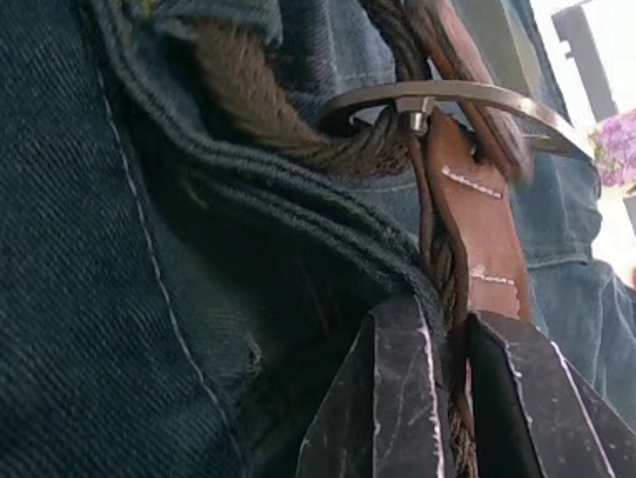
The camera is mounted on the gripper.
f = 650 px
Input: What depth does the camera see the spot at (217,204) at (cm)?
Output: 9.5 cm
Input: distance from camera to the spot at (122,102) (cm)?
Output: 9.4 cm
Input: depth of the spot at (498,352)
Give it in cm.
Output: 8.0 cm
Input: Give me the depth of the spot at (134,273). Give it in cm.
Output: 9.1 cm
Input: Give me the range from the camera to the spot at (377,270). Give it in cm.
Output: 9.8 cm
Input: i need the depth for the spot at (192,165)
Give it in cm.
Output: 9.3 cm
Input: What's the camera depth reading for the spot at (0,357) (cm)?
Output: 7.5 cm
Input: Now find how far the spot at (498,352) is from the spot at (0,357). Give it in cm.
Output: 5.7 cm
